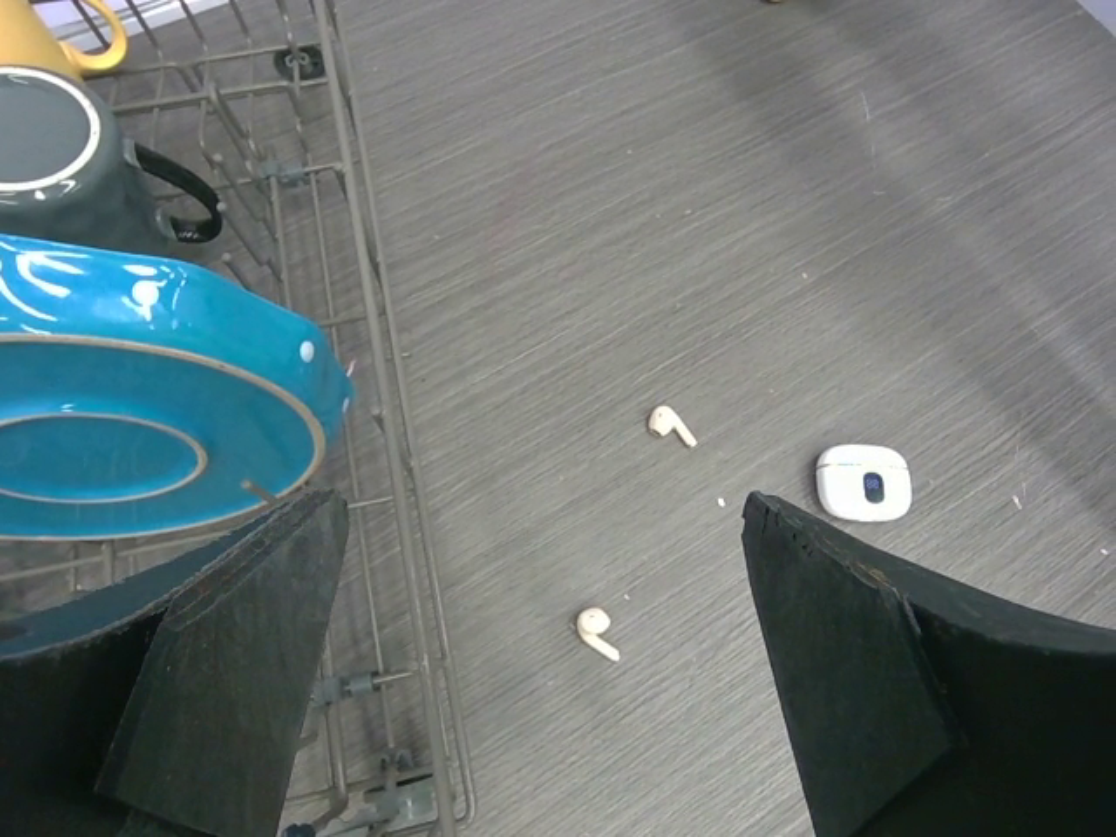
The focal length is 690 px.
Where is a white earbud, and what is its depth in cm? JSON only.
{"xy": [595, 619], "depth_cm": 36.9}
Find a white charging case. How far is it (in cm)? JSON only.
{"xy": [865, 487], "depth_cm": 39.1}
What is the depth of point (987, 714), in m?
0.066
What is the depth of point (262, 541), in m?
0.110
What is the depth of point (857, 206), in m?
0.485
